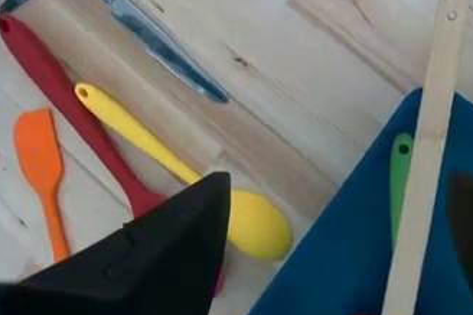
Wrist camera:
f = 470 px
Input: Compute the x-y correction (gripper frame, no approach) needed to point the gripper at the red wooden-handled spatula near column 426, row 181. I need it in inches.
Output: Right 2.4 inches / down 2.9 inches.
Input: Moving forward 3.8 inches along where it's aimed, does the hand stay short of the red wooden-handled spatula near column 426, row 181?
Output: Yes.
